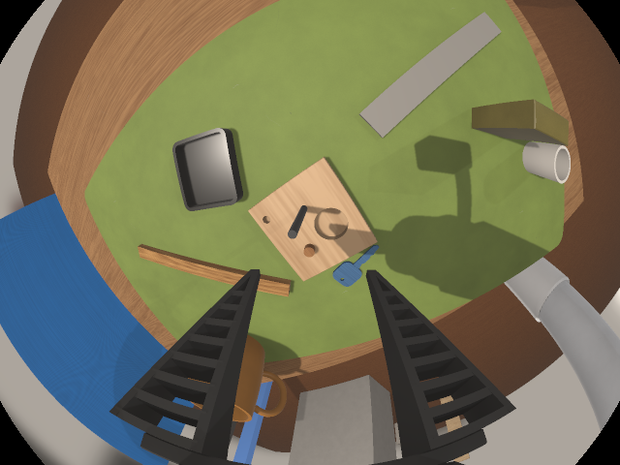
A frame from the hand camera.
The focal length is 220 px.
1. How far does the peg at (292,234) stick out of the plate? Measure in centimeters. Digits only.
5.5
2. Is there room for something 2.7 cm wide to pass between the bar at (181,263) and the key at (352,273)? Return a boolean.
true
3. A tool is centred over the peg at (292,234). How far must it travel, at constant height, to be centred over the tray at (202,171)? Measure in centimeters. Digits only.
9.6
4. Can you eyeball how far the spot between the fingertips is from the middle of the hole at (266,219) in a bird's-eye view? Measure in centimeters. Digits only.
4.8
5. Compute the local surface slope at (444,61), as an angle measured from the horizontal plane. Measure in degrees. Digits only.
0
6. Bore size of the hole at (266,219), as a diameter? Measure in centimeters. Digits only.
0.7
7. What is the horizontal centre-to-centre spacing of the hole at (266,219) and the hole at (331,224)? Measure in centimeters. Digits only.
5.6
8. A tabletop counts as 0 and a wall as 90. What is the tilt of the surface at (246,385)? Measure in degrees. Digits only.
89
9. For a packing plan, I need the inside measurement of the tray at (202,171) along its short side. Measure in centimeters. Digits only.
5.3
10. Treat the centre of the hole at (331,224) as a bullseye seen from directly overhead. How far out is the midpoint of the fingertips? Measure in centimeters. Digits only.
0.8
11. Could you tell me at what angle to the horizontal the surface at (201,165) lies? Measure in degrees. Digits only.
0
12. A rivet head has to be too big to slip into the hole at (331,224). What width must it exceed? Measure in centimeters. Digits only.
2.9
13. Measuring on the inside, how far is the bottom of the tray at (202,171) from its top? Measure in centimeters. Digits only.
1.0
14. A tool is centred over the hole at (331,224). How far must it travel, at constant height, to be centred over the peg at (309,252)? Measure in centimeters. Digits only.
3.0
